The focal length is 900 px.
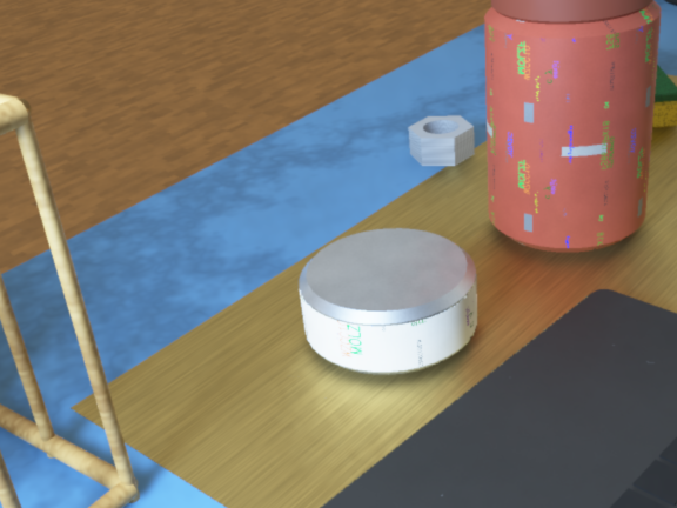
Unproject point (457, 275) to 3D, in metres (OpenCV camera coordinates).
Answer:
(0.055, 0.010, 0.419)

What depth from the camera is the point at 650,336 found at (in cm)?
40.2

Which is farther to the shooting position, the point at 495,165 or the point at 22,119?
the point at 495,165

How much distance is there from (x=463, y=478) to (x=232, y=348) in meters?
0.153

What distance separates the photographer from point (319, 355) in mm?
435

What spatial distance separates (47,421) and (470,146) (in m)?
0.345

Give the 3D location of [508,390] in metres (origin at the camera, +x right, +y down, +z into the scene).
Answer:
(0.071, 0.058, 0.380)

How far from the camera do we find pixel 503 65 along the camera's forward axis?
0.459 meters

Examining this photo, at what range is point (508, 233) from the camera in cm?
50.5

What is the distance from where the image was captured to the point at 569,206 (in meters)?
0.475

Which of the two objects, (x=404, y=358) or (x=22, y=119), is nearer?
(x=22, y=119)

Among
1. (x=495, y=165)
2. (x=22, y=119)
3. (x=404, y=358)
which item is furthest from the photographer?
(x=495, y=165)

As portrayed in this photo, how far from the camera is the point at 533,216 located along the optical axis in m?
0.486

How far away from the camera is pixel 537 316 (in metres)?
0.445

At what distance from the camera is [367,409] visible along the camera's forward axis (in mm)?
397

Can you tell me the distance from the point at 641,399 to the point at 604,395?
0.014m

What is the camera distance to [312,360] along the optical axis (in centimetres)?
43.3

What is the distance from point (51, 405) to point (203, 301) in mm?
101

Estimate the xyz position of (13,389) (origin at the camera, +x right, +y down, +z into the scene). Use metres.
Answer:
(-0.157, 0.066, 0.437)

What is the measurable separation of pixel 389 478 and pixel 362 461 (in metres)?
0.028

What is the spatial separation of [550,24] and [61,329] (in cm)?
29.4

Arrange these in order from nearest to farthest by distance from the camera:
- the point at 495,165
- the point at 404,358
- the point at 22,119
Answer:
the point at 22,119 < the point at 404,358 < the point at 495,165
